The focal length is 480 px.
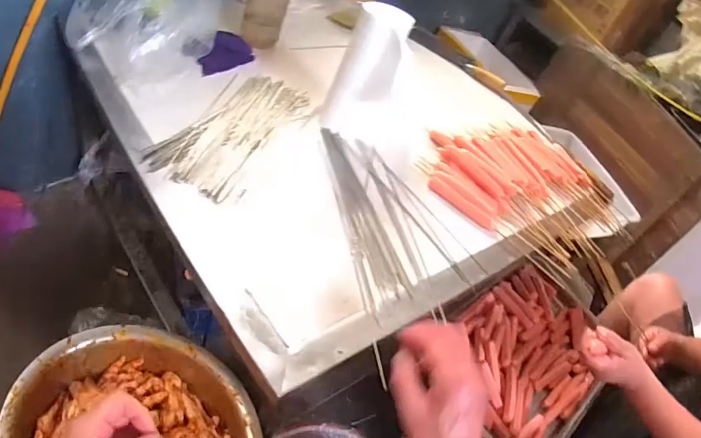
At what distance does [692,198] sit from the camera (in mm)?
1176

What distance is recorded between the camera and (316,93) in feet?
2.495

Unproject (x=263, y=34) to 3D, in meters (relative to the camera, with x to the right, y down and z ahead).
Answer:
(-0.152, -0.339, 0.809)

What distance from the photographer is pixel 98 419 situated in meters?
0.286

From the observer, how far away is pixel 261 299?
46.9cm

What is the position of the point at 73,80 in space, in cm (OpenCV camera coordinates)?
(-58.5, -33.0, 87.8)

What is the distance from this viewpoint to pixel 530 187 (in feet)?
2.468

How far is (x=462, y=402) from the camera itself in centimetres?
35.7

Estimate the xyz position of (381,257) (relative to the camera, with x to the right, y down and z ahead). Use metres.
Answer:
(0.036, 0.046, 0.567)

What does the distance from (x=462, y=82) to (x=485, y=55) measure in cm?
59.3

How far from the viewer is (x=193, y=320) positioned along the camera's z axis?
78.8 centimetres

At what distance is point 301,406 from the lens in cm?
73.2

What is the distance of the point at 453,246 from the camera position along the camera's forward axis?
623mm

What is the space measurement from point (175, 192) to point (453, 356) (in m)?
0.357

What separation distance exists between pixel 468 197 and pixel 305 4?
1.905ft
